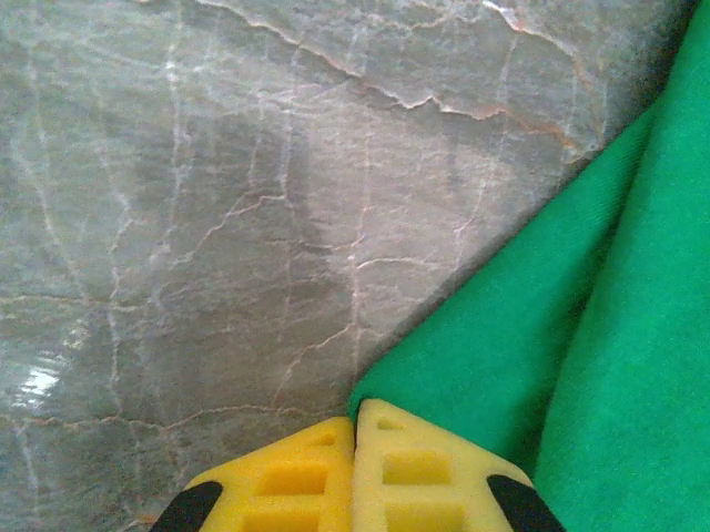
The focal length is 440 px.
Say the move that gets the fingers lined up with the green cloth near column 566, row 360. right 45 millimeters / up 13 millimeters
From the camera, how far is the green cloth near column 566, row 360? 93 millimeters
